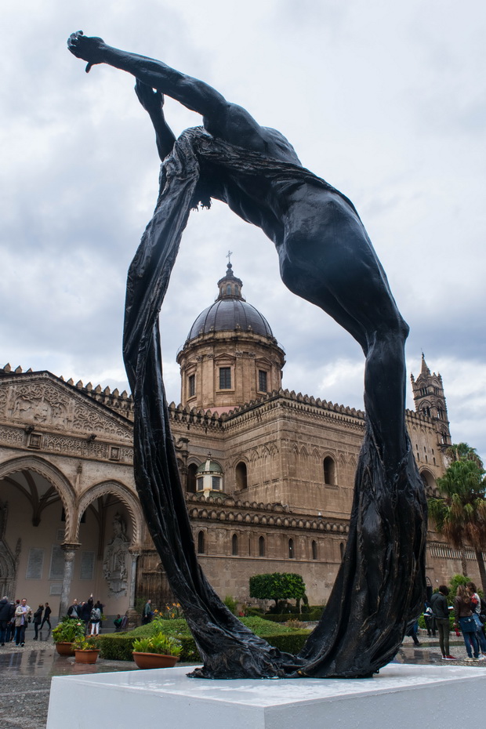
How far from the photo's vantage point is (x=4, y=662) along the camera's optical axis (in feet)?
33.2

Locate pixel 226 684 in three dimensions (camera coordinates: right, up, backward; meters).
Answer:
(-0.06, -1.17, -2.12)

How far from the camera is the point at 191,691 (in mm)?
1860

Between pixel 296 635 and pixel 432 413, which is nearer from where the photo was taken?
pixel 296 635

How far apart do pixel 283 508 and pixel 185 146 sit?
84.0ft

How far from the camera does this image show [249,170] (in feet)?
10.6

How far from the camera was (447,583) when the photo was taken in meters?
31.2

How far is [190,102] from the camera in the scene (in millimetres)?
3346

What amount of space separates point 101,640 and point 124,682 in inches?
403

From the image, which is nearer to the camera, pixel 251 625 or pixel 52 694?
pixel 52 694

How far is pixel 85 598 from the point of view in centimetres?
2303

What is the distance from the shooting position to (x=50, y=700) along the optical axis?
229 centimetres

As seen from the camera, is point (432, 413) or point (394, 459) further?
point (432, 413)

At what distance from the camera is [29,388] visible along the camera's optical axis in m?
20.0

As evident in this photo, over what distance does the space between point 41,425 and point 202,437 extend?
16373mm

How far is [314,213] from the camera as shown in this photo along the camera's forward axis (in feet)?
9.87

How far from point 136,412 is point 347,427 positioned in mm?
33107

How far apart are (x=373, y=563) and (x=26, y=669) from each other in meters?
8.19

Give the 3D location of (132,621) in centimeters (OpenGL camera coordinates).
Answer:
(-368, -851, -1919)

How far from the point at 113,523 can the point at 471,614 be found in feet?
56.9

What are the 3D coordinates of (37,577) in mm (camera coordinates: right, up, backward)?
(-7907, -8178, -22250)

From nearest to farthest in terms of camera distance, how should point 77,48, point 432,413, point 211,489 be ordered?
point 77,48
point 211,489
point 432,413

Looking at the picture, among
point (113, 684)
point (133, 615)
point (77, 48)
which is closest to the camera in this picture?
point (113, 684)
